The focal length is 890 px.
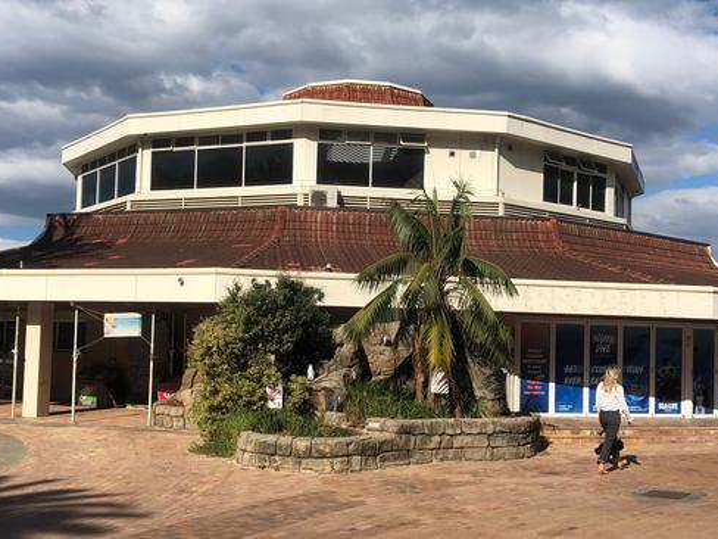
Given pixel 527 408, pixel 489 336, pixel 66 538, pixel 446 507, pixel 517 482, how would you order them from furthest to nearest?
pixel 527 408, pixel 489 336, pixel 517 482, pixel 446 507, pixel 66 538

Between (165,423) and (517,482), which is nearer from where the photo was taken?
(517,482)

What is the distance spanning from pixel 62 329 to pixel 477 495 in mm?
17568

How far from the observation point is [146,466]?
44.7 ft

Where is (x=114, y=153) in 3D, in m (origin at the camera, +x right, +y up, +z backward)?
(-7.89, 3.72, -28.40)

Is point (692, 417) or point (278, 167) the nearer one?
point (692, 417)

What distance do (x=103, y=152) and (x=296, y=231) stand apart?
9.75m

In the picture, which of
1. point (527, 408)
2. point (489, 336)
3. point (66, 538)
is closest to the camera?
point (66, 538)

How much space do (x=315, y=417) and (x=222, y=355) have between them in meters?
2.01

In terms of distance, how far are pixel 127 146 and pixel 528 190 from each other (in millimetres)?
12357

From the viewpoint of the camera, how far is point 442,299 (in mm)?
15208

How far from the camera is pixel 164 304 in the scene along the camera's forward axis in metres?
19.5

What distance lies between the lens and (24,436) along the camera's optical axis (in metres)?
16.5

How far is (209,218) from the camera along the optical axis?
23.5 meters

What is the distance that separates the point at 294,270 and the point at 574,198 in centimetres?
1231

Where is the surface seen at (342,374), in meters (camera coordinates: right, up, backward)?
(-0.33, -2.02, -17.03)

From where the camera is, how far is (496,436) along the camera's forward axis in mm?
14852

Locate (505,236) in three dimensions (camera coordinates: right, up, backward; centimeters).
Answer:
(382, 87, -2318)

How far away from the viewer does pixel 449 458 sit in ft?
47.7

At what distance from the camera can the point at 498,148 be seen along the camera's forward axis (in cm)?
2545

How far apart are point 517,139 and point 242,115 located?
26.0 feet

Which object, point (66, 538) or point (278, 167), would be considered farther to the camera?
point (278, 167)

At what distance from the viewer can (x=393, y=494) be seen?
38.5ft
